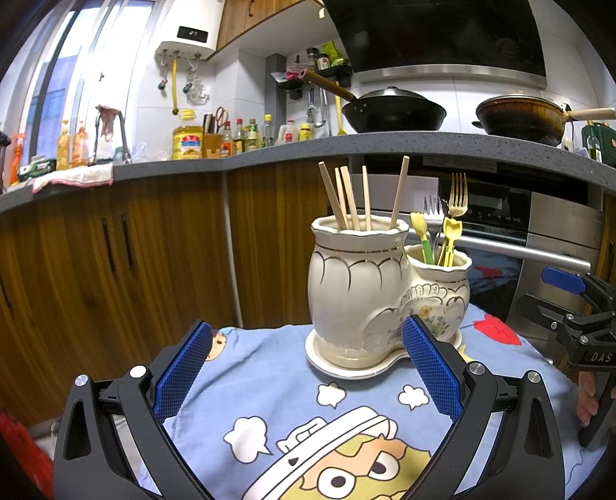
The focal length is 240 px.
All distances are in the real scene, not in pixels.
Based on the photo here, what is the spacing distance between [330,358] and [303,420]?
0.067m

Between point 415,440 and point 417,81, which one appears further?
point 417,81

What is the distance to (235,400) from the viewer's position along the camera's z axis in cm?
18.1

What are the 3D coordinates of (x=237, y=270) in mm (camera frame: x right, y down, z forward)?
(-263, 61, 858)

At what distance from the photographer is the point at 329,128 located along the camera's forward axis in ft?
3.478

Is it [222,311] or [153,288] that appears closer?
[153,288]

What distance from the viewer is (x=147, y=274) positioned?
0.600 metres

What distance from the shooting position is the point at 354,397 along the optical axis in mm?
192

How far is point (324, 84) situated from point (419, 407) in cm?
65.9

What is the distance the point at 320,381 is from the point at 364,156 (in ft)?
1.790

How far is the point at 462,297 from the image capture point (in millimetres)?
189

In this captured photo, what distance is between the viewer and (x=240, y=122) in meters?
0.961

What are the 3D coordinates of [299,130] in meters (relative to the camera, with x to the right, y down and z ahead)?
(-0.047, -0.644, 1.116)

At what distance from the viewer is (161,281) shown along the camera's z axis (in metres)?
0.641

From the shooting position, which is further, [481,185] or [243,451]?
[481,185]

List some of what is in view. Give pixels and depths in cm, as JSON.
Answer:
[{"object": "grey countertop", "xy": [385, 144], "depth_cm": 40.0}, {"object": "blue cartoon tablecloth", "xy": [270, 389], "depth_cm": 19.9}, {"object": "black wok", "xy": [393, 111], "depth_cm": 55.9}]

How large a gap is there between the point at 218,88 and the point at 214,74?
13.7 centimetres

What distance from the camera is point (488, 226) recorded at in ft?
1.125
